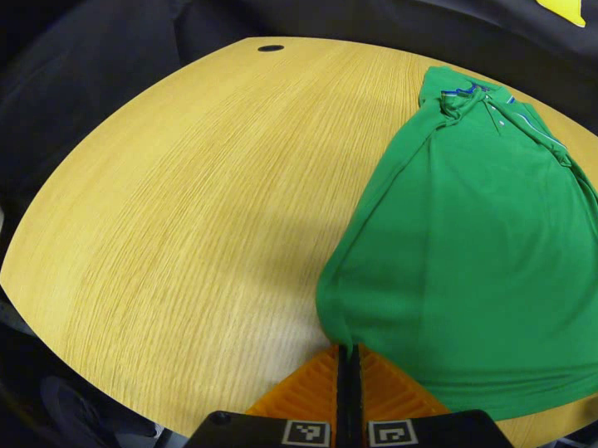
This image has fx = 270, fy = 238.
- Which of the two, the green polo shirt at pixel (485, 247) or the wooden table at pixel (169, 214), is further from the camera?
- That's the wooden table.
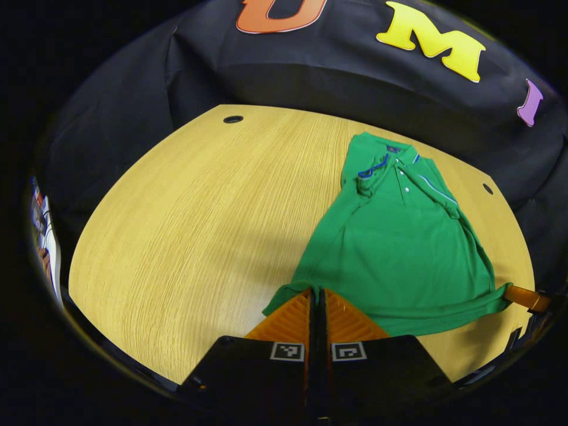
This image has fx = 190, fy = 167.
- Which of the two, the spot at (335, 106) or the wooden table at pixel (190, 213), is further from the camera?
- That's the spot at (335, 106).
